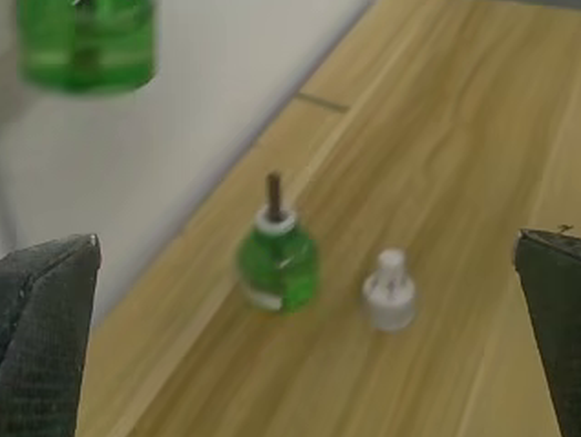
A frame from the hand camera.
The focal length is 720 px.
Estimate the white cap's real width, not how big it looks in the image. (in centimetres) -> Probably around 2.7 cm.
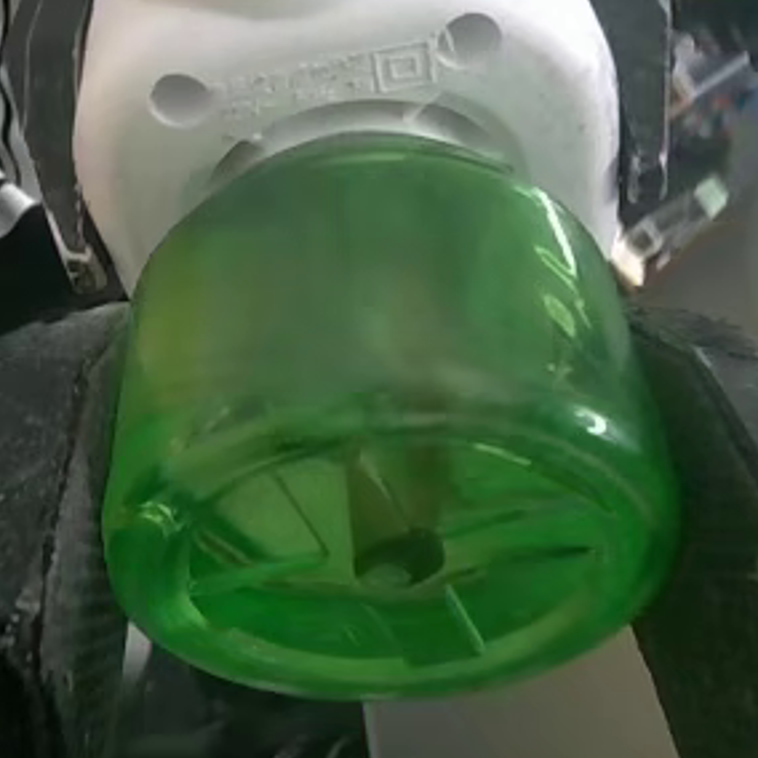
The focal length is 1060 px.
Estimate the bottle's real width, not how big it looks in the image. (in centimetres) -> Probably around 3.8 cm.
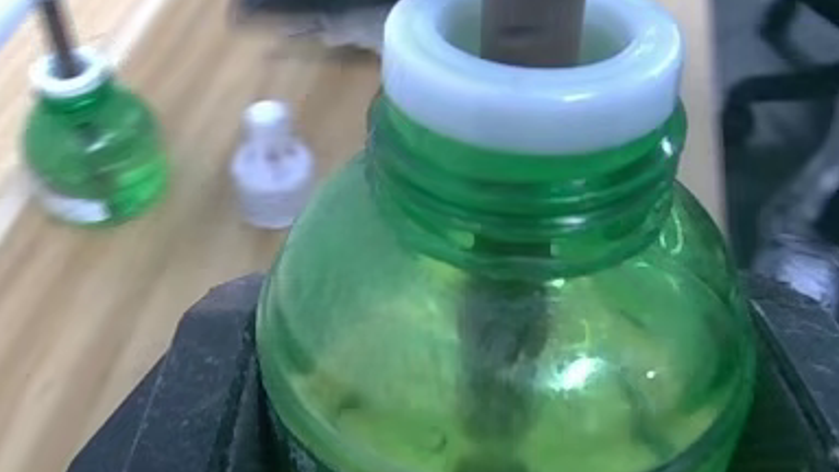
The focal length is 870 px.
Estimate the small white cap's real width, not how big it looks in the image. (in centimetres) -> Probably around 2.7 cm.
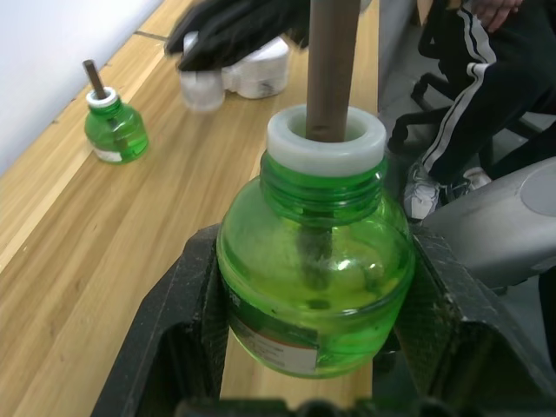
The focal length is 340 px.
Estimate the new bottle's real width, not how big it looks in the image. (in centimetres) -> Probably around 4.1 cm.
